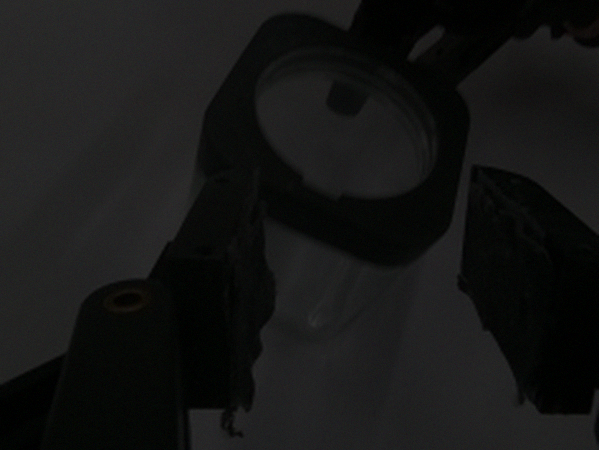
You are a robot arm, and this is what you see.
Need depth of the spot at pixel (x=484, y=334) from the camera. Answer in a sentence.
Looking through the camera, the spot at pixel (x=484, y=334) is about 23.1 centimetres away.

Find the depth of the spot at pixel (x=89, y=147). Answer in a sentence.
Measured from the camera, the spot at pixel (x=89, y=147) is 22.6 centimetres away.

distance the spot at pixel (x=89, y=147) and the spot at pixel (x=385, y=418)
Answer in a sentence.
The vector from the spot at pixel (x=89, y=147) to the spot at pixel (x=385, y=418) has a length of 15.7 centimetres.

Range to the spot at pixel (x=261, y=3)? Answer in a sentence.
The spot at pixel (x=261, y=3) is at a depth of 30.3 centimetres.

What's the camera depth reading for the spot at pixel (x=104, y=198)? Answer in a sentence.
The spot at pixel (x=104, y=198) appears at a camera distance of 21.6 centimetres.

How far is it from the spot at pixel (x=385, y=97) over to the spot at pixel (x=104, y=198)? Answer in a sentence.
The direct distance between the spot at pixel (x=385, y=97) and the spot at pixel (x=104, y=198) works out to 11.5 centimetres.

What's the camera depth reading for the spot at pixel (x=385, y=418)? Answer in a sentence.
From the viewpoint of this photo, the spot at pixel (x=385, y=418) is 20.2 centimetres away.

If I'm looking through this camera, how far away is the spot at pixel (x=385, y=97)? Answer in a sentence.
The camera depth at the spot at pixel (x=385, y=97) is 18.2 centimetres.

